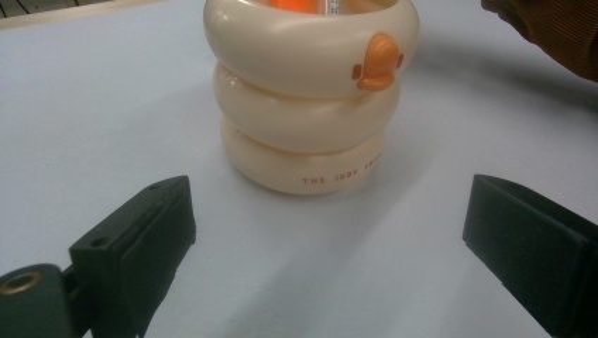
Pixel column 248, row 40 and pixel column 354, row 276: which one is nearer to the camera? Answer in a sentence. Weighing pixel column 248, row 40 against pixel column 354, row 276 for camera distance, the nearer is pixel column 248, row 40.
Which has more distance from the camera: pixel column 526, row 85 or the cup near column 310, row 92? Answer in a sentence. Between the cup near column 310, row 92 and pixel column 526, row 85, the object deeper in the scene is pixel column 526, row 85.
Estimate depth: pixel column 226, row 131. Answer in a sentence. Pixel column 226, row 131 lies at roughly 17.6 centimeters from the camera.
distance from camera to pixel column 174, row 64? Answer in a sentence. The distance between the camera and pixel column 174, row 64 comes out to 27.7 centimeters.
